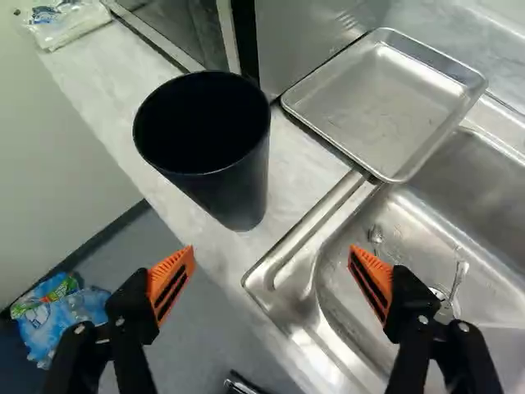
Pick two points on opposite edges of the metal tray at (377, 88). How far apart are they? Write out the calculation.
Physical size ≈ 23.6 cm
Edges: (334, 57), (444, 137)
Size in the image = √((444 − 334)² + (137 − 57)²) = 136 px
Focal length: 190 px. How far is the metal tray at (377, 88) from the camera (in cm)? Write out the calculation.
Distance = focal length × physical size ÷ size in the image = 190 × 23.6 ÷ 136 = 33.0 cm
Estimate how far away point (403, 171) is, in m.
0.272
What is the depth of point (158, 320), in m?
0.124
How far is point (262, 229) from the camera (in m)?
0.271
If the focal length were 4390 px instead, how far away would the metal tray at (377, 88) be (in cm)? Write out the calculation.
Distance = focal length × physical size ÷ size in the image = 4390 × 23.6 ÷ 136 = 761.8 cm
